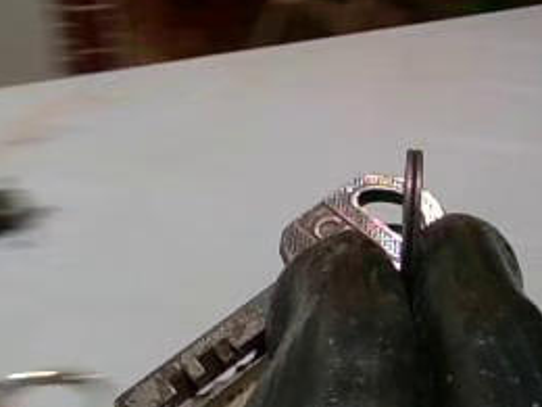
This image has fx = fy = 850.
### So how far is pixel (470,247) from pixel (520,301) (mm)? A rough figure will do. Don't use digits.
twelve millimetres

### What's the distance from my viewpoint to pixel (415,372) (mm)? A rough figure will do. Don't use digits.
sixty-nine millimetres

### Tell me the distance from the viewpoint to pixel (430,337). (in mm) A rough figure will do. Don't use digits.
seventy-five millimetres

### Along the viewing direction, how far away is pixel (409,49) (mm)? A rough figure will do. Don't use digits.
eight hundred two millimetres

